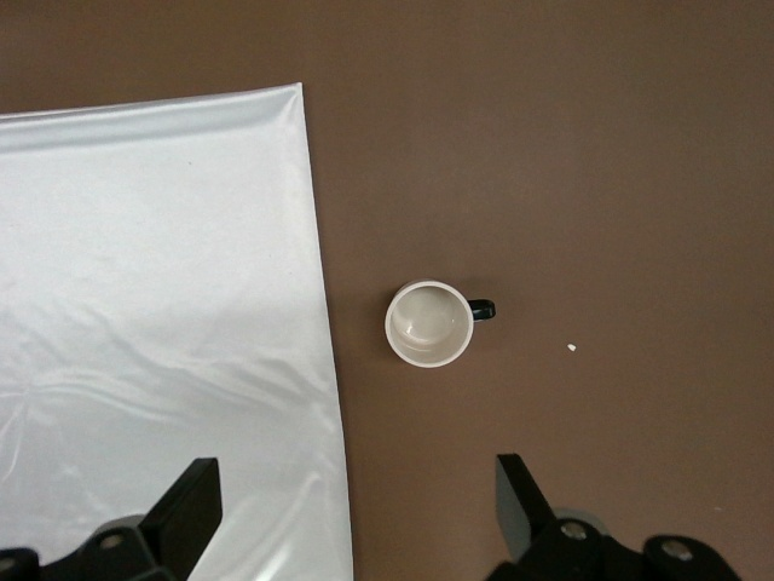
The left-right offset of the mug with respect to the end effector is 6.4 centimeters to the right.
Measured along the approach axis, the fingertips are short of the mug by 42.6 centimeters.
